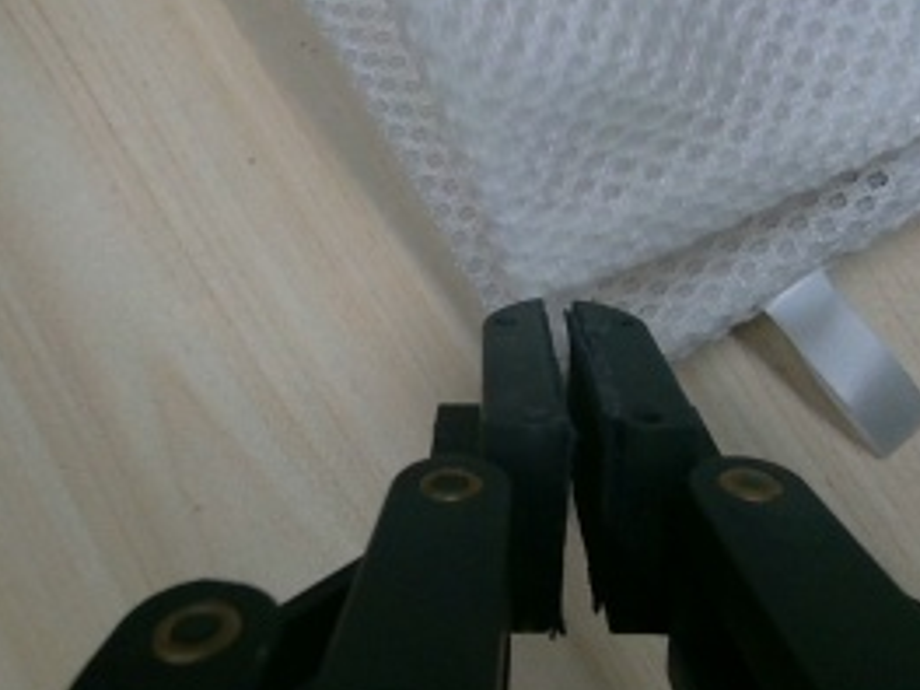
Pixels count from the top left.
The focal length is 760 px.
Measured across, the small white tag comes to 11 mm.
